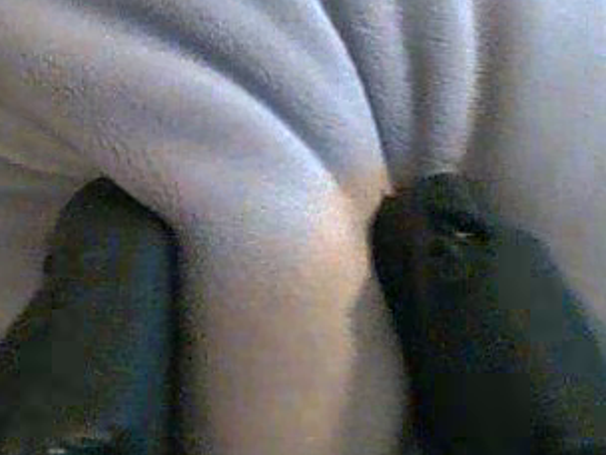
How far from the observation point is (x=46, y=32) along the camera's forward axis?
0.078 meters

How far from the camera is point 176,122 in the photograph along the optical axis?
0.256 ft

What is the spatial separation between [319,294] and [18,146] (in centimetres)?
3.7

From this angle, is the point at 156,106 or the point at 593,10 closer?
the point at 156,106

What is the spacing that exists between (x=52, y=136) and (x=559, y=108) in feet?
0.205

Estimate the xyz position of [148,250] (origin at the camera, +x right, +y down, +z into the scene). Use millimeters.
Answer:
(-15, 2, 76)

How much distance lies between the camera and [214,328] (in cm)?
7.7

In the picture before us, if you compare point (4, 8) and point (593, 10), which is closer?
point (4, 8)

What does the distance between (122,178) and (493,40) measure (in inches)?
2.06

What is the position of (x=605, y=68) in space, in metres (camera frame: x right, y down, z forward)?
(0.038, -0.020, 0.106)

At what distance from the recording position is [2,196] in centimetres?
9.4

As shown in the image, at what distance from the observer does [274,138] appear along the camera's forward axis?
0.081 meters

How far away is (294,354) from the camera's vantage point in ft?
0.250

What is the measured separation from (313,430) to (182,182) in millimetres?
26

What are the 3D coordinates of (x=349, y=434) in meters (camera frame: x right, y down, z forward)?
(0.004, 0.019, 0.079)

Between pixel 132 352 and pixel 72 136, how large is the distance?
26 millimetres

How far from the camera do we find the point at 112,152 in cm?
7.8

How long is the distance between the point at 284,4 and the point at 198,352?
0.122 feet

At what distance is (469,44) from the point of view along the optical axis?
10.1cm

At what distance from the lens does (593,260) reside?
103 mm

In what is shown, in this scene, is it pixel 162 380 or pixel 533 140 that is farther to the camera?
pixel 533 140
